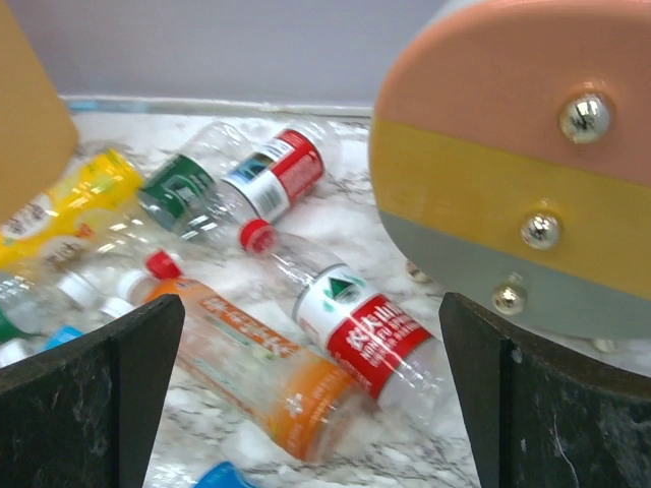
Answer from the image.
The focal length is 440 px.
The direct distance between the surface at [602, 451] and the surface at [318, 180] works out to 44 cm.
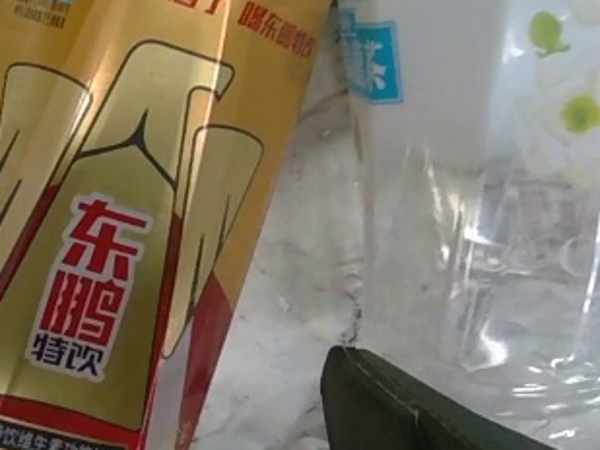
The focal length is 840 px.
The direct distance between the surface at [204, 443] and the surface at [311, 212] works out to 7 cm.
